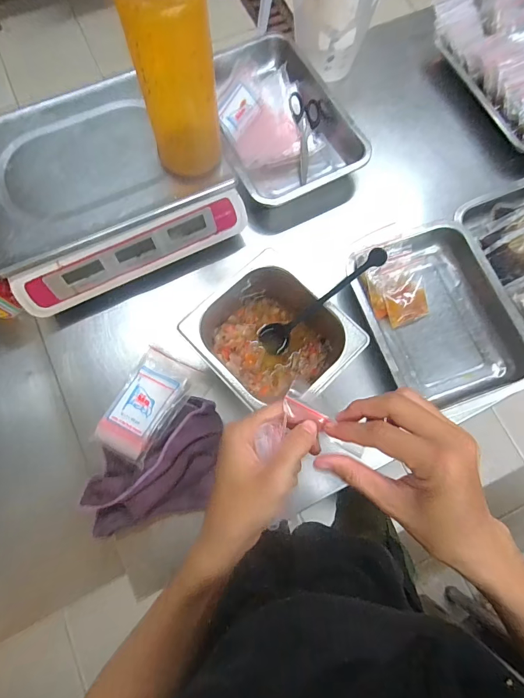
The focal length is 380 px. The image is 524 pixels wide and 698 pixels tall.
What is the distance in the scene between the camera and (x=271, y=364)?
1.656 ft

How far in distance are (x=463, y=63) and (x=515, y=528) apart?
4.578ft

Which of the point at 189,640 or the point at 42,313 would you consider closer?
the point at 189,640

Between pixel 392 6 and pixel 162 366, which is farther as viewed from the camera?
pixel 392 6

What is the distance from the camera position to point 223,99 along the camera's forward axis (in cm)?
60.2

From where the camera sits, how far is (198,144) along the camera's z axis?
0.454m

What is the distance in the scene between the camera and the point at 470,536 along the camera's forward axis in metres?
0.233

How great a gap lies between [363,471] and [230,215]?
408 millimetres

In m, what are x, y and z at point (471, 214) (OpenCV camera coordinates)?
(0.322, -0.207, 0.579)

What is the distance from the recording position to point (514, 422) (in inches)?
51.37

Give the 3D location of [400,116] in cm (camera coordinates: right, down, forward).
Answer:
(24.1, -40.4, 65.5)

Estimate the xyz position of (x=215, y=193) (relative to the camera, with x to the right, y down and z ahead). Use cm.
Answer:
(-6.2, -20.8, 50.5)

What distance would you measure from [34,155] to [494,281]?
0.639 metres

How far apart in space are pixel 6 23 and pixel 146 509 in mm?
2309

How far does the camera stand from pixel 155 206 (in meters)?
0.490

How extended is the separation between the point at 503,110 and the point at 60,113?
68.0cm

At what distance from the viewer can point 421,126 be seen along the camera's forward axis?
64.7 centimetres

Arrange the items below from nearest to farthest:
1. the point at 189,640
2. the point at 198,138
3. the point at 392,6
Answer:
the point at 189,640, the point at 198,138, the point at 392,6

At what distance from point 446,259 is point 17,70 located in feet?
6.912

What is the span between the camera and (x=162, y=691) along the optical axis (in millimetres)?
260

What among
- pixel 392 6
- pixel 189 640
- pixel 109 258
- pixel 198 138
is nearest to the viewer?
pixel 189 640

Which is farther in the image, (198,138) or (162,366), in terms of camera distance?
(162,366)

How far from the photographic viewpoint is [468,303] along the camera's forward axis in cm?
55.0
